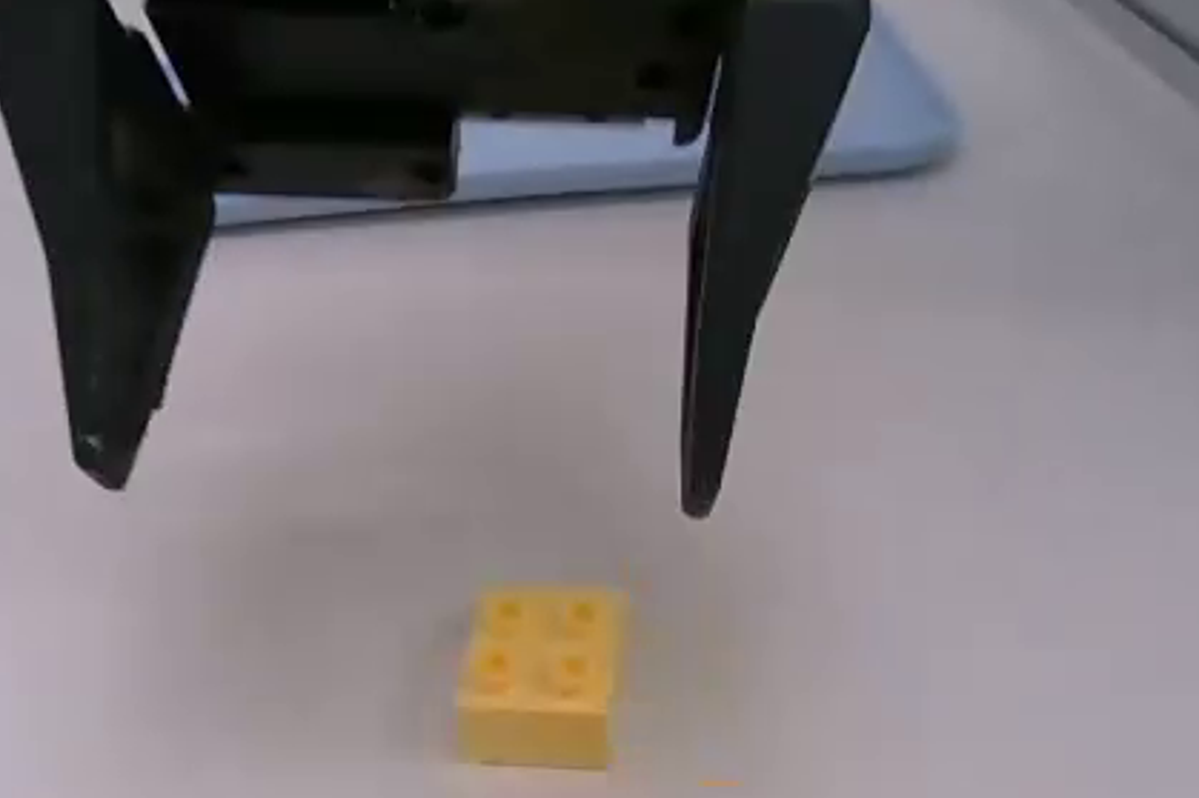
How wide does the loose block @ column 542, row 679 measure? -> The loose block @ column 542, row 679 measures 3.2 centimeters across.
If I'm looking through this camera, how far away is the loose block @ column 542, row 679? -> From the viewpoint of this photo, the loose block @ column 542, row 679 is 23.3 centimeters away.
